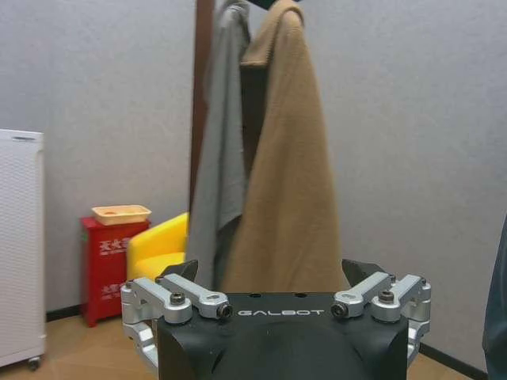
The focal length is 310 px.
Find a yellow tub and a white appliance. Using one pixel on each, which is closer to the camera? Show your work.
Yellow tub: at (157, 254), depth ≈ 178.9 cm
White appliance: at (20, 245), depth ≈ 138.4 cm
Compare the depths: 138.4 < 178.9
Closer to the camera: white appliance
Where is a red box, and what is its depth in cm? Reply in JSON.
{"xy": [104, 265], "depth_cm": 173.1}
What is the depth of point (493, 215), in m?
1.385
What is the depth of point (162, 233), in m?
1.787
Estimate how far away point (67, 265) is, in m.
1.757
